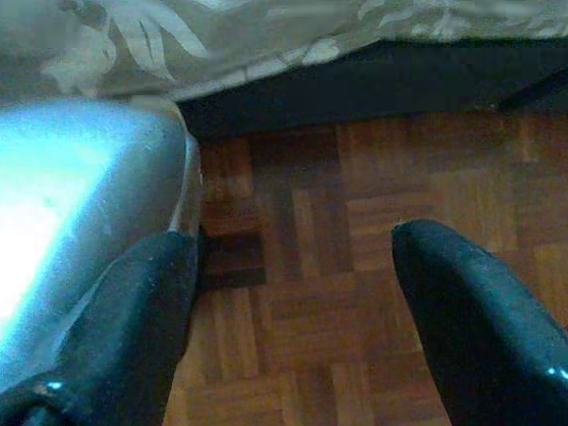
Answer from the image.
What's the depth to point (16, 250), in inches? The depth is 3.6 inches.
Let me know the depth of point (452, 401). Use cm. 7.2 centimetres from the camera.
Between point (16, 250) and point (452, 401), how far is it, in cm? Approximately 9.9 centimetres.
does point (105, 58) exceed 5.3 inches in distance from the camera Yep
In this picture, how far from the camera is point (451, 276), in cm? I'd say 7.0 centimetres.
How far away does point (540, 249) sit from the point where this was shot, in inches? I'd say 23.9 inches.
